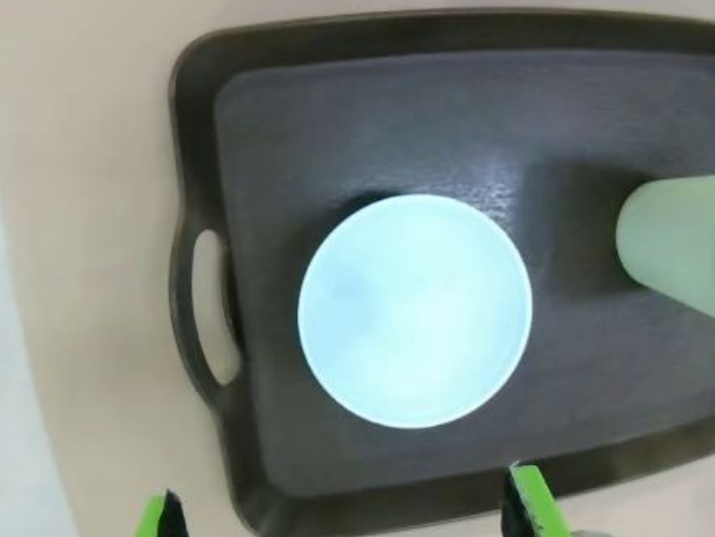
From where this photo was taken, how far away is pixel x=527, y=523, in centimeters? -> 11.4
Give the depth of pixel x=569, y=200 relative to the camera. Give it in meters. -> 0.361
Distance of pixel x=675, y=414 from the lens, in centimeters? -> 41.1
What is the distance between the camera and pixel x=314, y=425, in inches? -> 13.6
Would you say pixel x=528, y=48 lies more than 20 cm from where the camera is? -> Yes
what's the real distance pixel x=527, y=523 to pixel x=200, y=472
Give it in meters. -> 0.266
